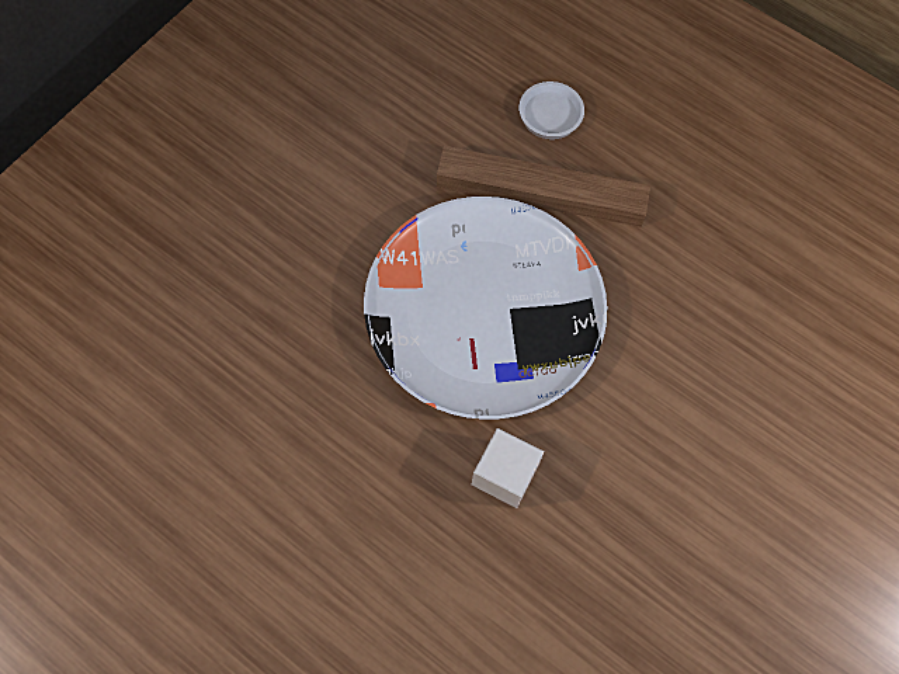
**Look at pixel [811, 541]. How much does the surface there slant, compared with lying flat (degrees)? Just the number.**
0

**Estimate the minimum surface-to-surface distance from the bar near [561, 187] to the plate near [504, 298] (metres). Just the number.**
0.009

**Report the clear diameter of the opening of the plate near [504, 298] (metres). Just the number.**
0.209

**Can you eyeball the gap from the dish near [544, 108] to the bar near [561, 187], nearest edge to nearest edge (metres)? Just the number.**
0.040

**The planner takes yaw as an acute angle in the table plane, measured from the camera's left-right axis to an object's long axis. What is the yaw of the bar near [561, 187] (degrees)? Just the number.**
12

